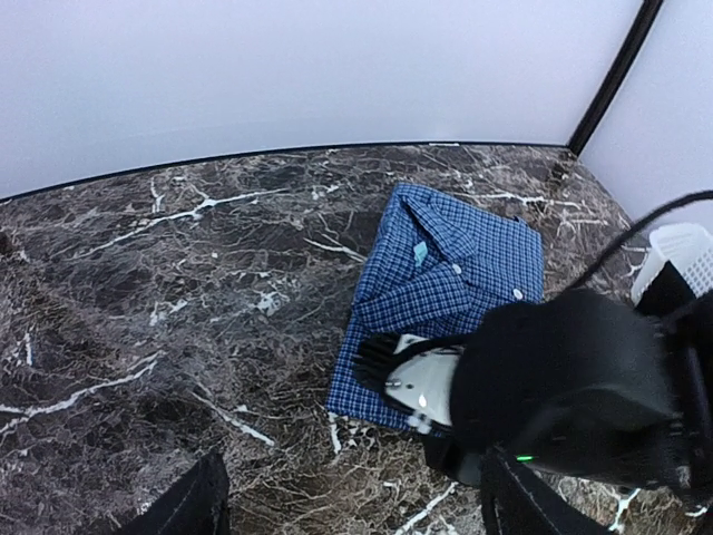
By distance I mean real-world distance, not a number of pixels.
* **dist pixel [350, 294] to pixel [318, 249]:** 6.8cm
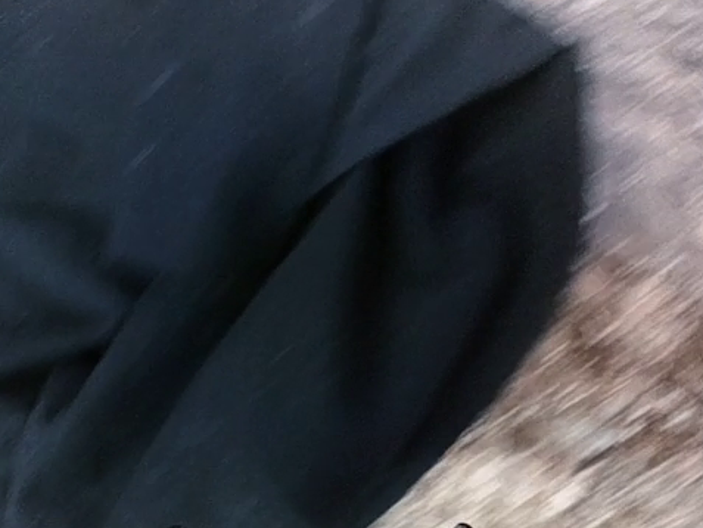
* **dist pixel [227, 304] to pixel [522, 226]:** 8.0cm
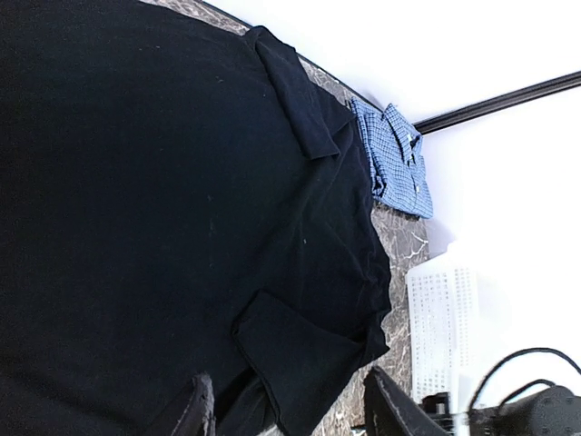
* **dist pixel [223, 236] to pixel [406, 239]:** 45.0cm
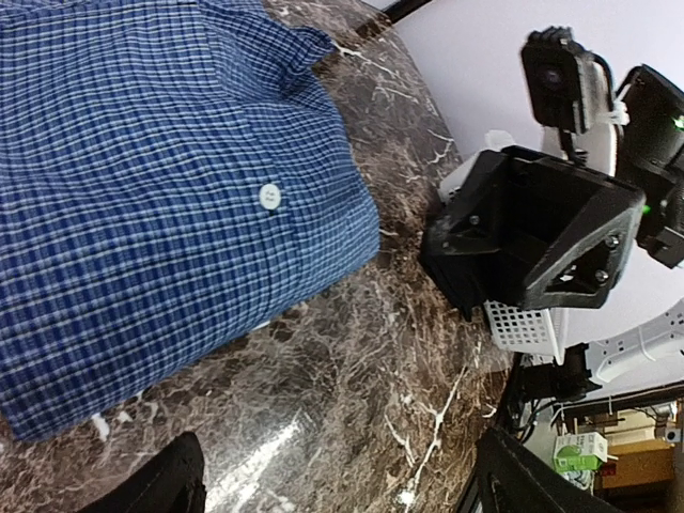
* **dist pixel [124, 51] to pixel [213, 371]:** 18.7cm
